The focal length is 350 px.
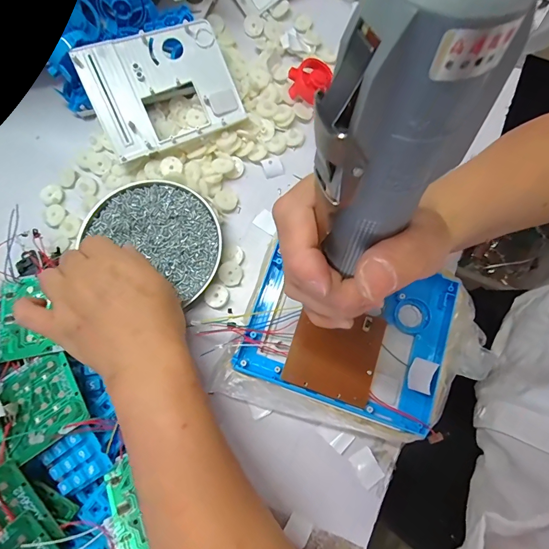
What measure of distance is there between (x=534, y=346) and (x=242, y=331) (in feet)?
0.798

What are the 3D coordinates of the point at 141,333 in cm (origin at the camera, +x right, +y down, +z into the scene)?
(-8.9, 3.9, 23.4)

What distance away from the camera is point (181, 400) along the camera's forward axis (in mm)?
216

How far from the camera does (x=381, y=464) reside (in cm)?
30.9

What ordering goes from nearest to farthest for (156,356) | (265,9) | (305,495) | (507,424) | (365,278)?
(365,278)
(156,356)
(507,424)
(305,495)
(265,9)

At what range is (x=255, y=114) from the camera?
38.1 centimetres

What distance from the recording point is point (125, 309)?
0.798 feet

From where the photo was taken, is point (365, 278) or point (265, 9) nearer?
point (365, 278)

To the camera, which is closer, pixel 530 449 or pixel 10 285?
pixel 530 449

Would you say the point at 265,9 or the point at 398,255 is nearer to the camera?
the point at 398,255

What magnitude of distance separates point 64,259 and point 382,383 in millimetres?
285

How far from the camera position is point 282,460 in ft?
1.017

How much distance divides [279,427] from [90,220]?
0.889 ft

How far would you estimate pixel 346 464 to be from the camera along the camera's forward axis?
12.11 inches

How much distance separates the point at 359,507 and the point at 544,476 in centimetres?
14.4

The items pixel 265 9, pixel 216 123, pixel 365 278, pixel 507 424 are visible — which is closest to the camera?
pixel 365 278

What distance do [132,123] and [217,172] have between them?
0.098 metres

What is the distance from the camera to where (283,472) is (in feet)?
1.008

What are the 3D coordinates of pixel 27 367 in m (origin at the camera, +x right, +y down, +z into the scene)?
(-0.207, 0.078, 0.293)

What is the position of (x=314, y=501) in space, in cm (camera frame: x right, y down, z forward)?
(3.5, 19.6, 30.2)

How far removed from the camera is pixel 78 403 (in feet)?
0.905

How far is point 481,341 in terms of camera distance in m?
0.307

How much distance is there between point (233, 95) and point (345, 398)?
32.2 centimetres
